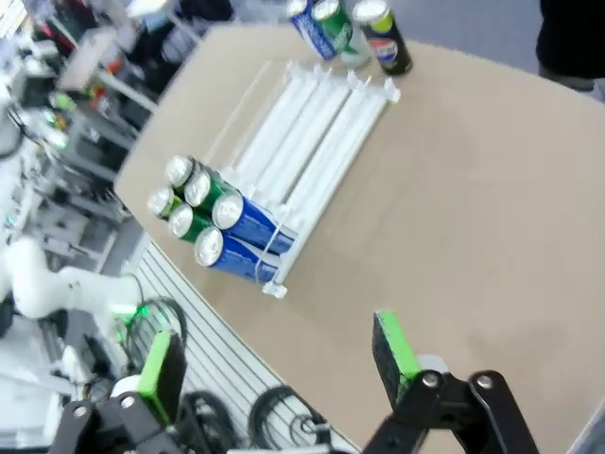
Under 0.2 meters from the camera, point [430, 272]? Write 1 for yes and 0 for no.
0
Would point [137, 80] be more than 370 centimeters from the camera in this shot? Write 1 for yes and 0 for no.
0
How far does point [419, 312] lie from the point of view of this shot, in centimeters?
41.4 centimeters.
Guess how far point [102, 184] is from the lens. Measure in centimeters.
250.4 centimeters.
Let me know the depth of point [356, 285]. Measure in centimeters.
46.8 centimeters.
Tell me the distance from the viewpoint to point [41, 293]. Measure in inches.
25.1 inches.
